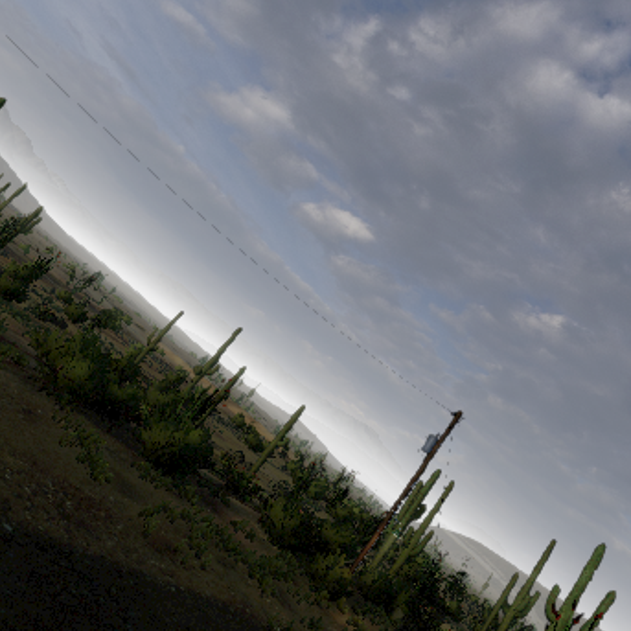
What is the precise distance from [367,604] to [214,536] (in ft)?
28.1

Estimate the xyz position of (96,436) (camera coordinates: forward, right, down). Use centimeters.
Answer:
(1695, -561, 315)

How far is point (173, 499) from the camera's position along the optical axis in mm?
18885

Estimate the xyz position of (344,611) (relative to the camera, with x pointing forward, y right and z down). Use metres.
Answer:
(20.72, 1.17, 9.99)

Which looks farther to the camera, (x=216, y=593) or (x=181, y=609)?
(x=216, y=593)

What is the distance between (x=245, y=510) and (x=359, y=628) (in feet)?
22.7

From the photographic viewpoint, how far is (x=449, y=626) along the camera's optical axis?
141ft

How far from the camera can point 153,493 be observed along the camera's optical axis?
1786 cm

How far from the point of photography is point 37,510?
11.5 m

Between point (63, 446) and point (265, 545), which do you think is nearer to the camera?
point (63, 446)

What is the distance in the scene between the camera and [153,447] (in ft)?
64.6

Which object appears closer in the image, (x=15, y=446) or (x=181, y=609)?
(x=181, y=609)

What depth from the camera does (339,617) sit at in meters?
20.3

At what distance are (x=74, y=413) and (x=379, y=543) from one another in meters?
43.7

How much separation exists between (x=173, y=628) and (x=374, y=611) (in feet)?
49.3

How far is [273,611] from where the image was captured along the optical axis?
53.1 feet

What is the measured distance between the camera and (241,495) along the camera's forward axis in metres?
27.0

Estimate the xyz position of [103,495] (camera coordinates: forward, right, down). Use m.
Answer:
(14.82, -4.71, 4.10)

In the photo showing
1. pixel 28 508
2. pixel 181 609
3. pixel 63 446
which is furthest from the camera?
pixel 63 446

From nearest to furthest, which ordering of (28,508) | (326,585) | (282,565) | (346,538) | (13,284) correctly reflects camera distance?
(28,508) → (282,565) → (326,585) → (346,538) → (13,284)

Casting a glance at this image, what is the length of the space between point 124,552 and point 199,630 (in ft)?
7.08

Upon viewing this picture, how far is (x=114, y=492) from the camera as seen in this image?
1567 centimetres

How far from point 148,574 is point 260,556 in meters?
7.74
